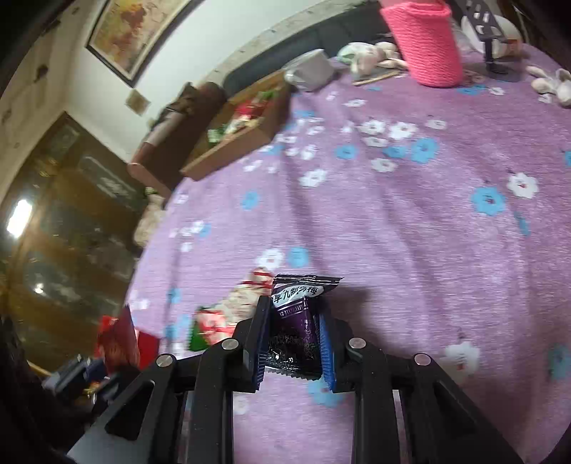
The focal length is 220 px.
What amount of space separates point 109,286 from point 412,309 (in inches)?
129.80

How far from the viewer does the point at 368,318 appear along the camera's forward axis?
0.386ft

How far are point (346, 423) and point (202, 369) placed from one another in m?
0.089

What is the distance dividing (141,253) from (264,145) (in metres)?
3.160

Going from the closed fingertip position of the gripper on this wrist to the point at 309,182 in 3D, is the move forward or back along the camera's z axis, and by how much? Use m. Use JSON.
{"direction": "forward", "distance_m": 0.071}

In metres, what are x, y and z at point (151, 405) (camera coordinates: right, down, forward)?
(-0.041, 0.047, 0.042)

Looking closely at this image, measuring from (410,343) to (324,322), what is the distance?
0.174 ft

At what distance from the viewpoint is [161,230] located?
37.3 cm

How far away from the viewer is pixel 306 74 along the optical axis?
0.965 feet

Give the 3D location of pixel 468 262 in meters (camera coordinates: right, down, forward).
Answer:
(0.100, 0.009, 0.095)

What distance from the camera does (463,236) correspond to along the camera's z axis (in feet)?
0.334

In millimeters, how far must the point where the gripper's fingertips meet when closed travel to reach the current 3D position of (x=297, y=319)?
28

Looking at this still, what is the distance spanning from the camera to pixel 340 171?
183mm

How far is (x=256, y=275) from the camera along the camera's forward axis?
0.179 m

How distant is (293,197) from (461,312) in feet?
0.540

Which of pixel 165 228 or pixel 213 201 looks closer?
pixel 213 201

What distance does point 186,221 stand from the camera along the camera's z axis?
320 millimetres

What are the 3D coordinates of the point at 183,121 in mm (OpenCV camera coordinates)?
(-713, -825, 1161)

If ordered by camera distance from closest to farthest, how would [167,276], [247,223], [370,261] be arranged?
[370,261] → [247,223] → [167,276]

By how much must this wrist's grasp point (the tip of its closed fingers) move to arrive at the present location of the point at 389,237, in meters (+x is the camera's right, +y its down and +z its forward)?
(0.062, -0.042, 0.002)

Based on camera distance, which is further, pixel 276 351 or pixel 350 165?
pixel 350 165

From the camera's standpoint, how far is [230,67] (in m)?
1.253

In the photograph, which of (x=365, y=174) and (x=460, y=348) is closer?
(x=460, y=348)

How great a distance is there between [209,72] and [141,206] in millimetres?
2231

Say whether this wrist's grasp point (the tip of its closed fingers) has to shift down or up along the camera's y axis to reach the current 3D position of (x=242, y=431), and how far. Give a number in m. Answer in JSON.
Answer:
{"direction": "down", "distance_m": 0.100}

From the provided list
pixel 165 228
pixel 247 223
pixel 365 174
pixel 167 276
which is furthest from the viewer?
pixel 165 228

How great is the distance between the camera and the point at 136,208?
2591 mm
